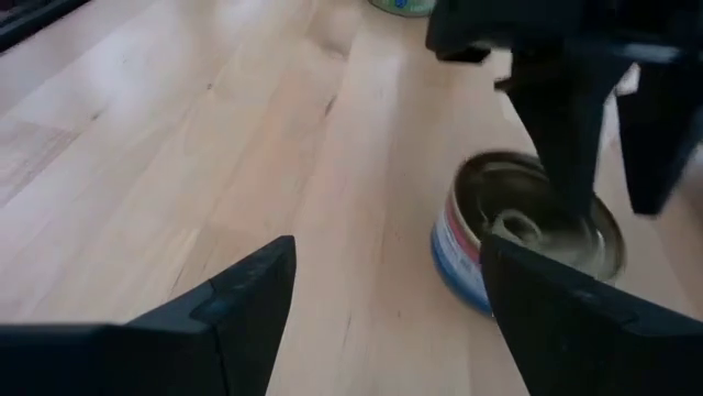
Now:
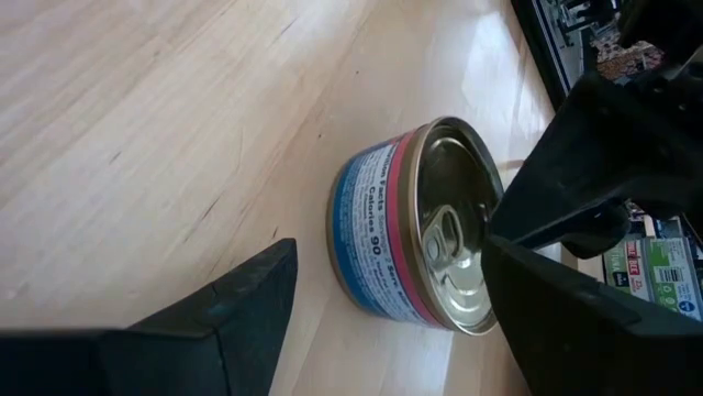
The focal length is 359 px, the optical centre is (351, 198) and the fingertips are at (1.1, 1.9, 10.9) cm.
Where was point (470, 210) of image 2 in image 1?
[543, 203]
